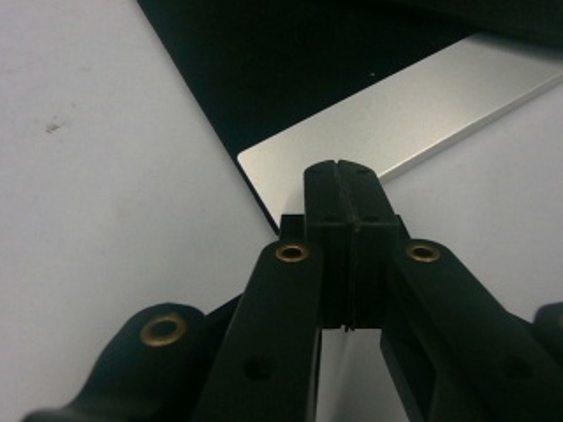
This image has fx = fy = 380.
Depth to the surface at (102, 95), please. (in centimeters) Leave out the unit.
13.9
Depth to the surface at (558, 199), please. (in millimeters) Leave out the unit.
107
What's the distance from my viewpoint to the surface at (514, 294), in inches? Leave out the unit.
3.9
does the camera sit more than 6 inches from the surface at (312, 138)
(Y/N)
N
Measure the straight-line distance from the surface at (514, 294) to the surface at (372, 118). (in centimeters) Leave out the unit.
6.8
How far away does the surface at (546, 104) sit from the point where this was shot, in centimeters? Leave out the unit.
12.0
